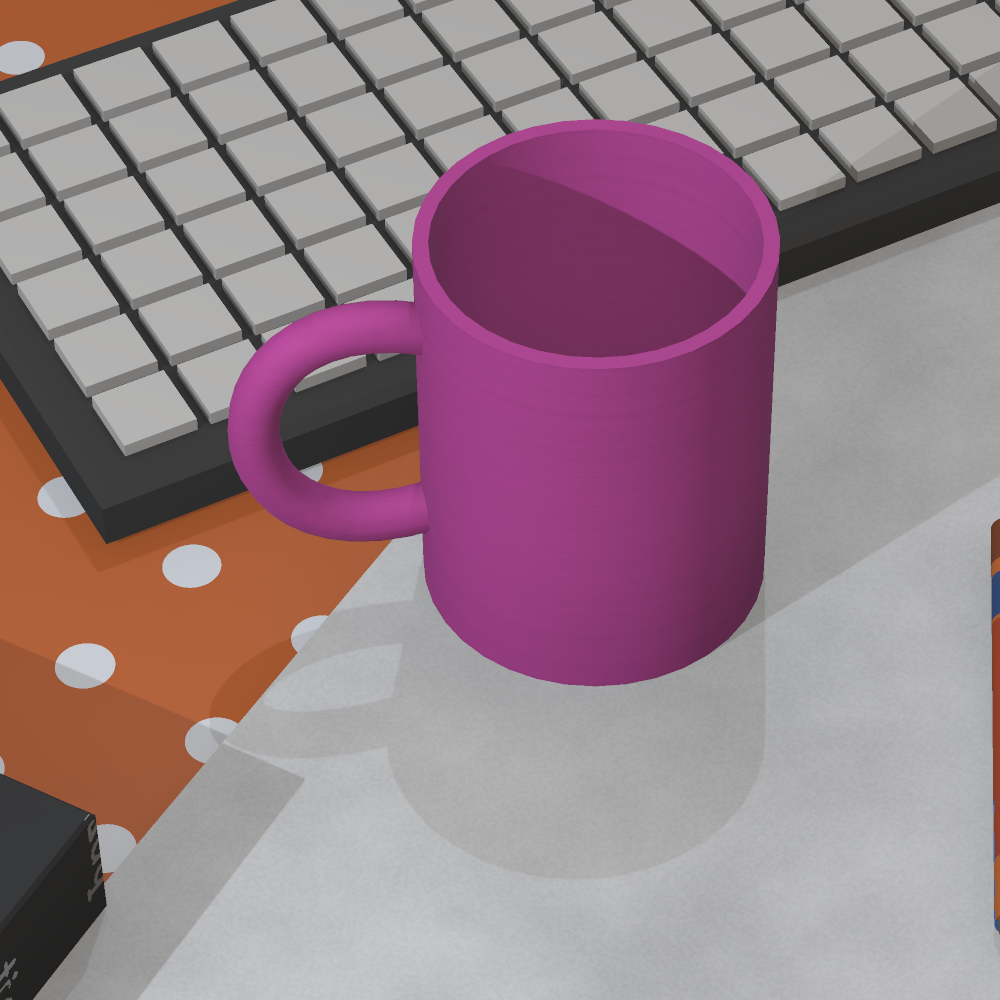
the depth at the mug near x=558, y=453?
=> Somewhere near 76.8 cm.
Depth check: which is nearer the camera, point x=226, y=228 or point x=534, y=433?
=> Point x=534, y=433 is the nearer one.
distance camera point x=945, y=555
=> Its depth is about 83.6 cm.
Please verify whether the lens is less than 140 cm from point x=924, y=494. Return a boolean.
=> true
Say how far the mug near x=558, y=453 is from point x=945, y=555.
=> I get 10.5 cm.
